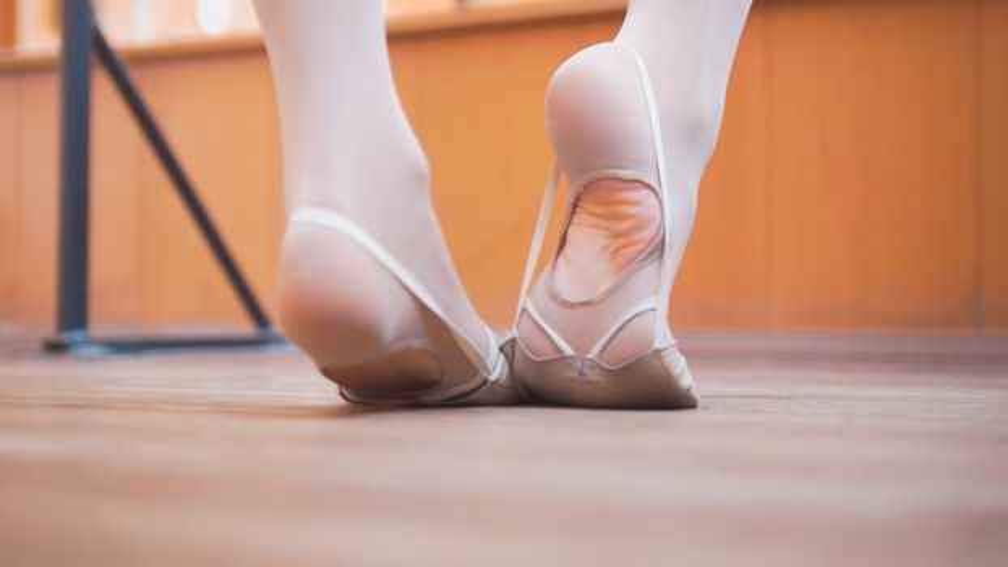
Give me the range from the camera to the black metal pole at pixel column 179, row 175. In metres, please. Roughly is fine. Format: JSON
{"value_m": 1.61}
